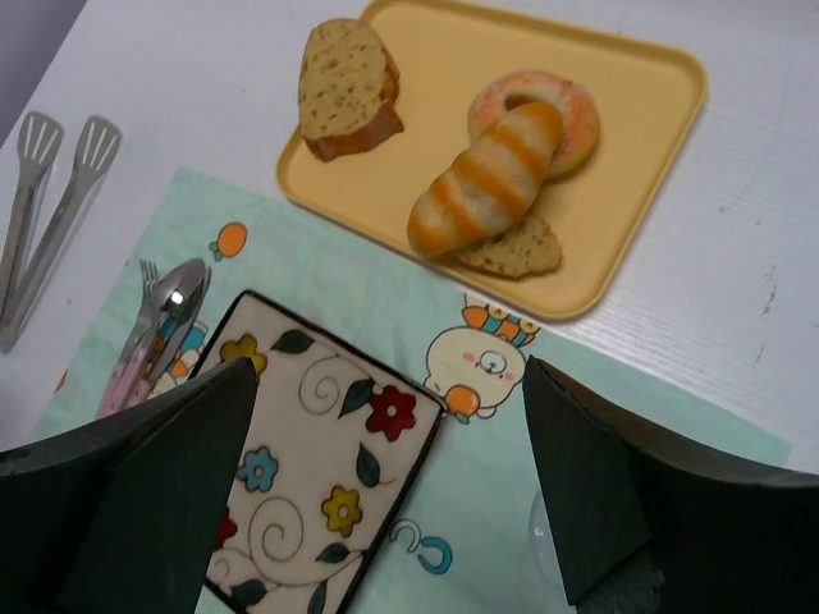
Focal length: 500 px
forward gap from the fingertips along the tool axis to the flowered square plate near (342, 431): 8.9 centimeters
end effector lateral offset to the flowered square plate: left 4.6 centimeters
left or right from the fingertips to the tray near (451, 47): right
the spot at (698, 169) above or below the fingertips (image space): above
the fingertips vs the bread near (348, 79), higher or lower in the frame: lower
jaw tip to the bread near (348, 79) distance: 35.6 centimeters
